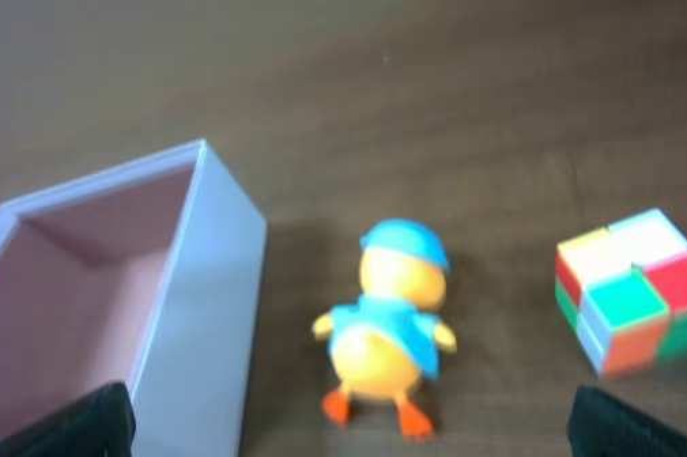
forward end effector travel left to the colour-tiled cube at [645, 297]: 0.084 m
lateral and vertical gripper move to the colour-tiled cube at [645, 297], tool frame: right 0.119 m, down 0.024 m
